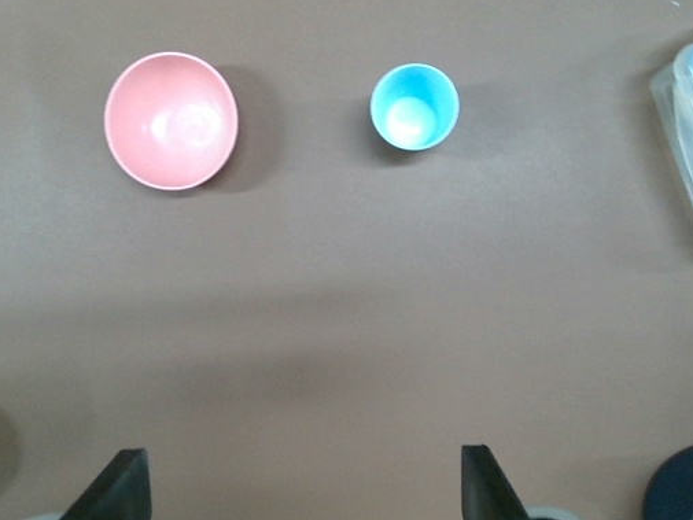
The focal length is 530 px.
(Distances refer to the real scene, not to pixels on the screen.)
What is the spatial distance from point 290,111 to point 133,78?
16.0 cm

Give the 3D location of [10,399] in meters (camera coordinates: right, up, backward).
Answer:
(-0.395, -0.165, -0.615)

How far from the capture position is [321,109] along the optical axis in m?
0.558

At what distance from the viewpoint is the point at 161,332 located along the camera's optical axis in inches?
23.35

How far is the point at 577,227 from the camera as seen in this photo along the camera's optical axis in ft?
1.795

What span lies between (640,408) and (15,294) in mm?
702

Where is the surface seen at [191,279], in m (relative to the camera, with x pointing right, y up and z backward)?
(-0.171, -0.021, -0.585)

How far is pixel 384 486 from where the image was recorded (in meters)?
0.587

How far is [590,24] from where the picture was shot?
52.9 centimetres

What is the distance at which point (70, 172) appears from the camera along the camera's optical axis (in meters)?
0.586

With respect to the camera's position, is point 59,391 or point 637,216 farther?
point 59,391

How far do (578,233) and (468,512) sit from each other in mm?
465

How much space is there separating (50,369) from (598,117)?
661 millimetres

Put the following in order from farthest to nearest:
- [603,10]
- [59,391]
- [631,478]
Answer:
[59,391] → [631,478] → [603,10]

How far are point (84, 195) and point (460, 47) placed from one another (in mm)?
436

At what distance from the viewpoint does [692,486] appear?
1.672ft

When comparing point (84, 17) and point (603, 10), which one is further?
point (84, 17)

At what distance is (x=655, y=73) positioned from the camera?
0.529 meters

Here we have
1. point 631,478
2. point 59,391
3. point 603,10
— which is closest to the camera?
point 603,10

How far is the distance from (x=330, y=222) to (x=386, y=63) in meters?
0.175

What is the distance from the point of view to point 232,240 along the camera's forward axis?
1.894 feet

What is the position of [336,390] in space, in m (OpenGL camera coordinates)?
(-0.011, -0.143, -0.582)
